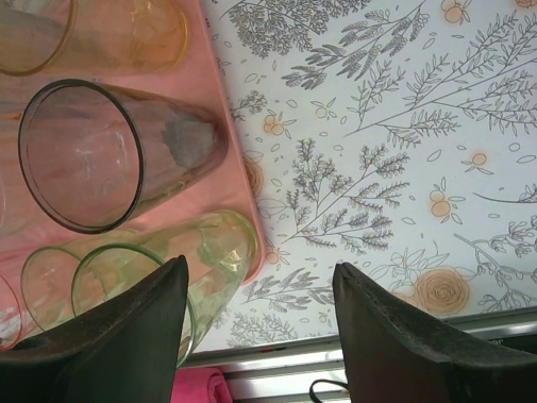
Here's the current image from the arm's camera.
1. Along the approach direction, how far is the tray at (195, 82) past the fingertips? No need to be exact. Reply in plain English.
The tray at (195, 82) lies ahead of the gripper tips, along the gripper axis, by 0.22 m.
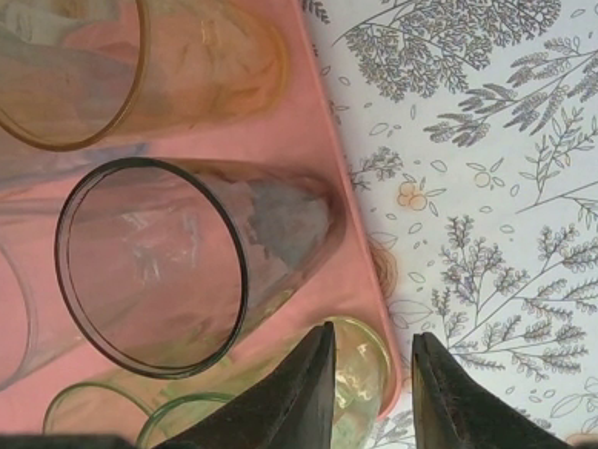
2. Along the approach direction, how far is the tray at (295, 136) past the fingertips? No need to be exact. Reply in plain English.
The tray at (295, 136) lies ahead of the gripper tips, along the gripper axis, by 0.19 m.
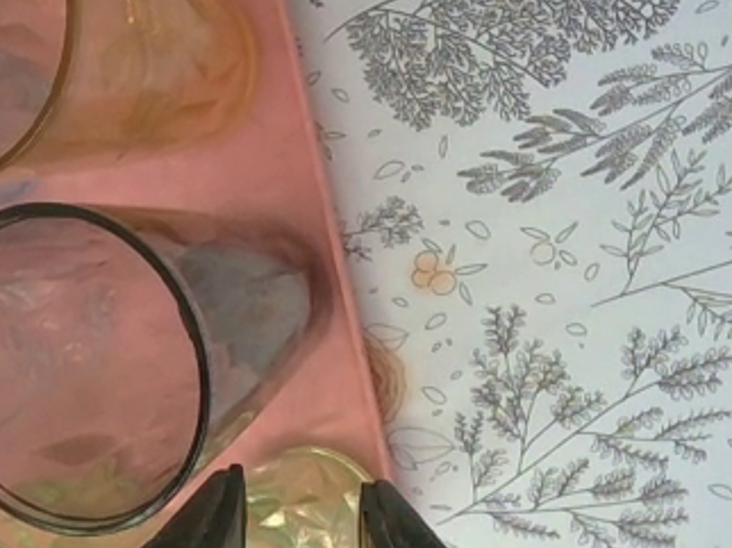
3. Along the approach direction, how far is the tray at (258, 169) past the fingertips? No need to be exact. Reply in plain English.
The tray at (258, 169) lies ahead of the gripper tips, along the gripper axis, by 0.19 m.
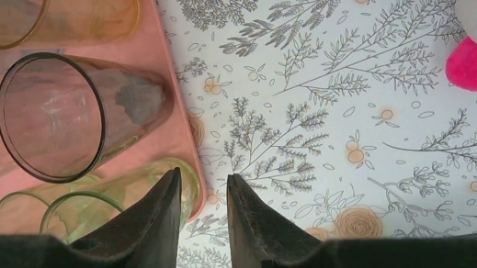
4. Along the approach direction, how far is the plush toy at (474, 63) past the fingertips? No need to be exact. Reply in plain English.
The plush toy at (474, 63) lies ahead of the gripper tips, along the gripper axis, by 0.11 m.
